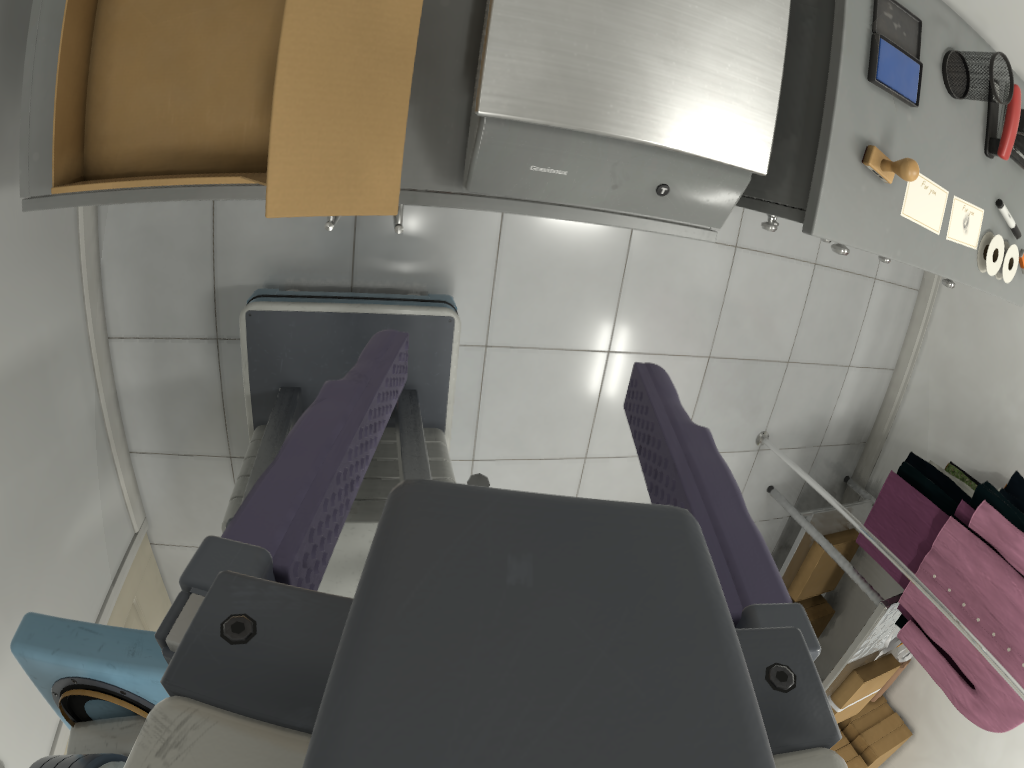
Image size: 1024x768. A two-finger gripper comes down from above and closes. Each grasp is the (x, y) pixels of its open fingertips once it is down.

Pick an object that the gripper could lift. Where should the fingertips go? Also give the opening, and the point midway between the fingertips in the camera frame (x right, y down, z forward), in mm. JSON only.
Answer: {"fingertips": [[894, 184], [904, 153]], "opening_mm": 49, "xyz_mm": [504, -280, 523]}

